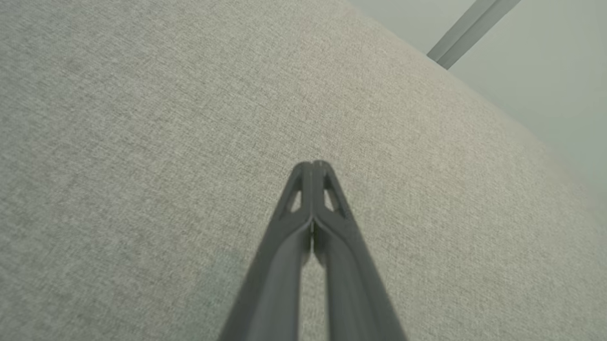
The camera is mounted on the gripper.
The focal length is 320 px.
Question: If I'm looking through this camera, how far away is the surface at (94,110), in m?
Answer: Somewhere near 0.144 m.

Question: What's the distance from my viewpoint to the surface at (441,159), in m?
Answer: Depth: 0.253 m.

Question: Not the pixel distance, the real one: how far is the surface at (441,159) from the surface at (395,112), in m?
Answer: Just about 0.053 m.

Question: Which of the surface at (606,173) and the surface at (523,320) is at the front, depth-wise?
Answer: Closer: the surface at (523,320)

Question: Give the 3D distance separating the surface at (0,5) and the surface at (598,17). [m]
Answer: Looks like 0.885 m.

